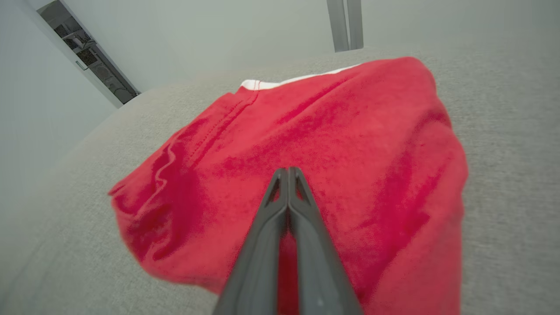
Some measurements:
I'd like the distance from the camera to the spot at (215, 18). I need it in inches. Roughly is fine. 26
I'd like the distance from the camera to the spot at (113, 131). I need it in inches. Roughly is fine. 15
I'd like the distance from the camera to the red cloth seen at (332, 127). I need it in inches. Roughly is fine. 5
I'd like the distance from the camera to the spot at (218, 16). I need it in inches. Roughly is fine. 25
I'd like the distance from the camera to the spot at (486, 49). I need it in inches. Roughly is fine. 8
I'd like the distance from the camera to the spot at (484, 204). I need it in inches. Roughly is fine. 4
